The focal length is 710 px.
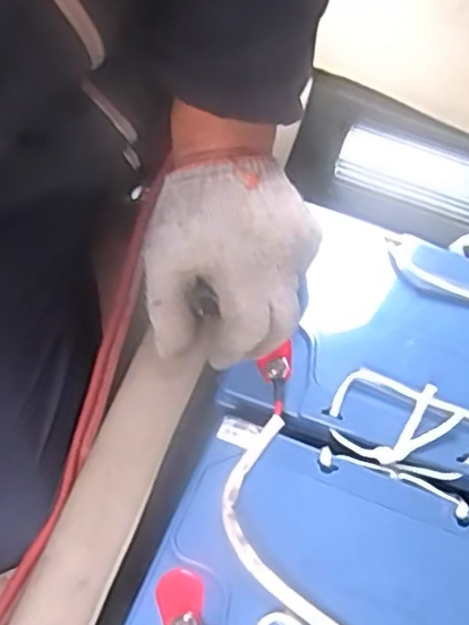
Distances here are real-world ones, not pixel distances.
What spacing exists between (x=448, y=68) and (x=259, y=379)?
289mm

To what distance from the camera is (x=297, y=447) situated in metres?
0.455

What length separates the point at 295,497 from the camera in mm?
437

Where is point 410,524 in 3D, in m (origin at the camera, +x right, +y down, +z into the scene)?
(0.114, 0.138, 0.434)

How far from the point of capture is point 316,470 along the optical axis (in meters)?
0.448

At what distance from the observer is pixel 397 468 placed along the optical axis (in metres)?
0.453

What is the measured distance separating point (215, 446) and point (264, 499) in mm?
48

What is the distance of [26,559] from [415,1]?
50.9cm

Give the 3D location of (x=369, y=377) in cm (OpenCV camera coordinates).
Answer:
(9.2, 4.5, 46.7)

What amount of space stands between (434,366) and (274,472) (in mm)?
133

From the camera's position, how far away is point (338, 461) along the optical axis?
0.450 metres

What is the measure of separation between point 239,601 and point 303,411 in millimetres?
130

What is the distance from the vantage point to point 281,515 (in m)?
0.430

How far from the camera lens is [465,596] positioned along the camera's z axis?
1.359 ft

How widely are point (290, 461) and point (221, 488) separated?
0.156 feet

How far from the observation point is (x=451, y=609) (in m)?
0.410

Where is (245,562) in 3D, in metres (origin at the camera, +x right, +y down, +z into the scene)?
(0.007, 0.151, 0.414)

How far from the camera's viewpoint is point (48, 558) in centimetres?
39.8
